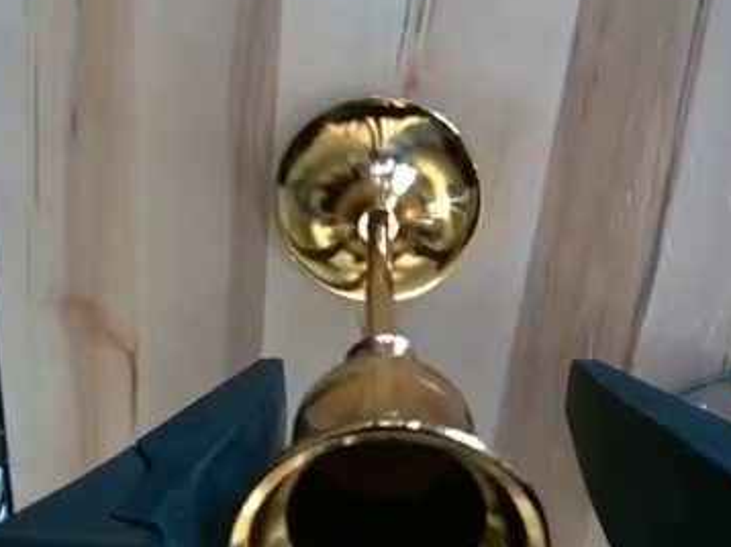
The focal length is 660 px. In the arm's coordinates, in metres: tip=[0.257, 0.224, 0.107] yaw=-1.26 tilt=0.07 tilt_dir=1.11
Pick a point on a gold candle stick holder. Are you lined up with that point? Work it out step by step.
Gold candle stick holder: pixel (380, 362)
Going straight down, the gripper lands at: (439, 382)
Error right in the picture ≈ -0.008 m
Error up in the picture ≈ 0.016 m
Picture right, in the arm's axes = (cos(yaw), sin(yaw)) = (cos(-1.26), sin(-1.26)) = (0.306, -0.952)
Picture up, in the arm's axes = (-sin(yaw), cos(yaw)) = (0.952, 0.306)
Move = error right * picture right + error up * picture up = -0.008 * (0.306, -0.952) + 0.016 * (0.952, 0.306) = (0.013, 0.013) m
Goal = tip + move = (0.257, 0.224) + (0.013, 0.013) = (0.270, 0.237) m
Distance to move = sqrt(0.013^2 + 0.013^2) = 0.018 m
Lined up (within 0.02 m)? 0.018 < 0.02, so yes
